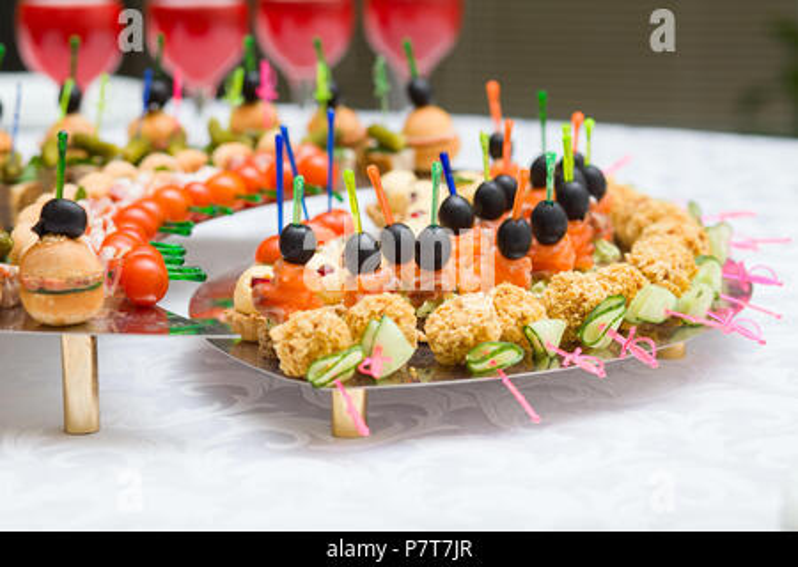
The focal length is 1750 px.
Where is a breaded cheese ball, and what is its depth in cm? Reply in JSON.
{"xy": [309, 339], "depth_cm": 84.1}
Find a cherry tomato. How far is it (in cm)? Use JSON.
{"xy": [144, 279], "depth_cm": 91.7}
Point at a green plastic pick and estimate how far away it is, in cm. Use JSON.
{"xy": [61, 165], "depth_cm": 86.3}
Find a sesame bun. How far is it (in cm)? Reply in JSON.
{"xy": [61, 273], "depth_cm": 87.4}
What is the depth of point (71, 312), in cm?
87.3
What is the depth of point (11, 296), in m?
0.91
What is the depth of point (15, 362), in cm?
97.6
